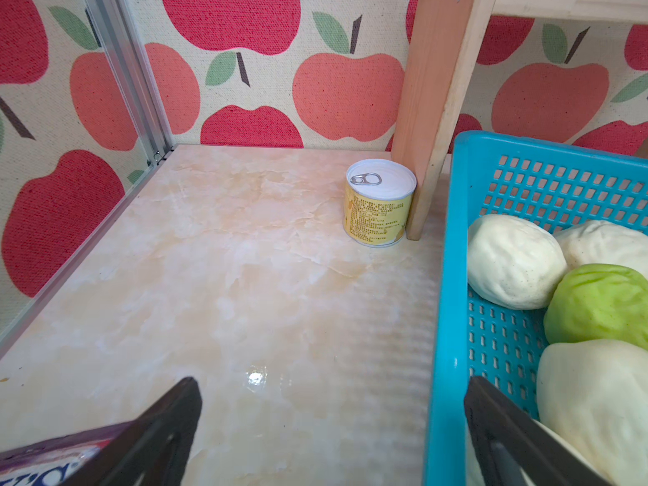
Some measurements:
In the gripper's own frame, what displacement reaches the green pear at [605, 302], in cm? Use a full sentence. Move the gripper 18.2 cm right, 3.7 cm down and 8.4 cm forward.
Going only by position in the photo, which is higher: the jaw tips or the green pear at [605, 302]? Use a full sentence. The green pear at [605, 302] is higher in the photo.
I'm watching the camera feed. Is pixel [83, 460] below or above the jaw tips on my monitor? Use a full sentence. Pixel [83, 460] appears below the jaw tips in the shot.
